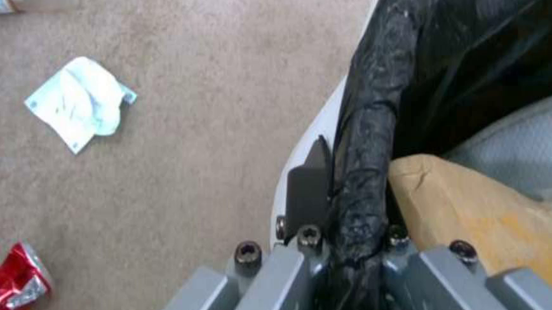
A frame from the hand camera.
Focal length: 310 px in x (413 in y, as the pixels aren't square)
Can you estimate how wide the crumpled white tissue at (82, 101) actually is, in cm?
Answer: I'd estimate 11.0 cm.
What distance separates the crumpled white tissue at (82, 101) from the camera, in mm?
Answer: Estimated at 428 mm.
